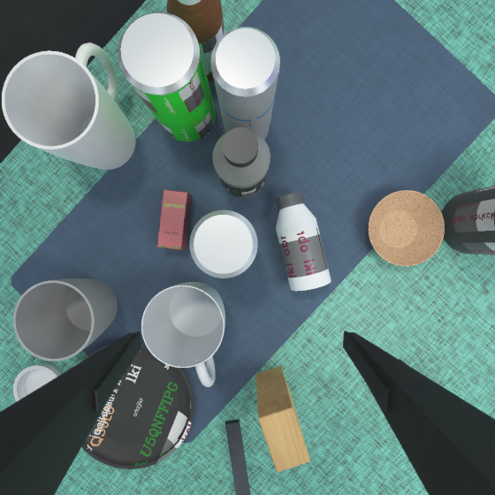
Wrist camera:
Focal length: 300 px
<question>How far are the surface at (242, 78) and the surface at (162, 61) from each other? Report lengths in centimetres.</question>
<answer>6.8 cm</answer>
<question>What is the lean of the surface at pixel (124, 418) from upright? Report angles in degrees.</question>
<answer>90°</answer>
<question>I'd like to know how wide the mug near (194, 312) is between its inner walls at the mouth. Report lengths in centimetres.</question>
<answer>7.8 cm</answer>
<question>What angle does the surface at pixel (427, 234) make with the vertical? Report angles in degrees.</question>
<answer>47°</answer>
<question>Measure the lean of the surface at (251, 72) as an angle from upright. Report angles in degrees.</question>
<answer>90°</answer>
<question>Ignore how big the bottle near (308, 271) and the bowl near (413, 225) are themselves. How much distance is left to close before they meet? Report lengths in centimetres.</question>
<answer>5.4 cm</answer>
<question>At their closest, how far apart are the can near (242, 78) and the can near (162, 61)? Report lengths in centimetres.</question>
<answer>1.2 cm</answer>
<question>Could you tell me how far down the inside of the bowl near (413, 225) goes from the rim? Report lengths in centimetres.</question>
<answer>1.9 cm</answer>
